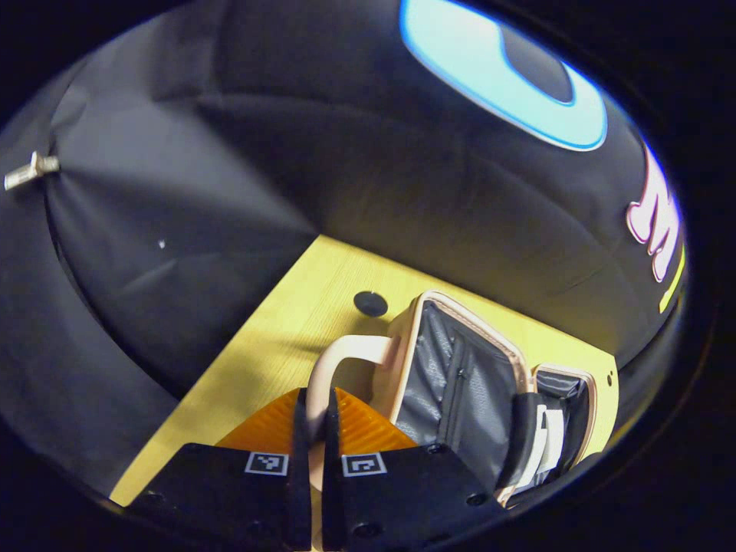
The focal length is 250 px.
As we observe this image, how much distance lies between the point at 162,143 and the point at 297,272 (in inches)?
13.54

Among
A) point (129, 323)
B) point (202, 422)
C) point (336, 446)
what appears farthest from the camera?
point (129, 323)

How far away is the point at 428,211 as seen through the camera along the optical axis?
0.354 metres

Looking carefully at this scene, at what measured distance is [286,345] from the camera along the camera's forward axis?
296mm

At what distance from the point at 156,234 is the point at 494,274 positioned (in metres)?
0.623

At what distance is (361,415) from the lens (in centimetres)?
10.5

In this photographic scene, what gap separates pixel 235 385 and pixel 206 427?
0.234ft

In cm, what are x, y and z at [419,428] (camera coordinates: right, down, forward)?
(6.2, 17.7, 20.8)

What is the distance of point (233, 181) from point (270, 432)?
0.405 meters

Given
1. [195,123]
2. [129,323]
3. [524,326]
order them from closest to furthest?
1. [195,123]
2. [129,323]
3. [524,326]

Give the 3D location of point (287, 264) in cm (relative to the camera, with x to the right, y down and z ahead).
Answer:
(-16.6, -2.8, 49.3)

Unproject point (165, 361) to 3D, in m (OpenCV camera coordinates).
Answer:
(-0.346, 0.173, 0.301)

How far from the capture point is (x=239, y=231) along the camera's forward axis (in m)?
0.415

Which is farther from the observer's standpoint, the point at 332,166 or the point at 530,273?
the point at 530,273

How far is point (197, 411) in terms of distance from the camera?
183 mm

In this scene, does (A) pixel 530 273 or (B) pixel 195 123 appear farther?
(A) pixel 530 273

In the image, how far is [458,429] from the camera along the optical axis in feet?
0.746

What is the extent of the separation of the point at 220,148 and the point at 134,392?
0.505 m

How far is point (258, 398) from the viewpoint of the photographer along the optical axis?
22.6cm

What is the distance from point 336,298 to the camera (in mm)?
389

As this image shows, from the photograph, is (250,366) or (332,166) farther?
(332,166)

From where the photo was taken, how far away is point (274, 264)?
48.5 centimetres

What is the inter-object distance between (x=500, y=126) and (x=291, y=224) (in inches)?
15.88
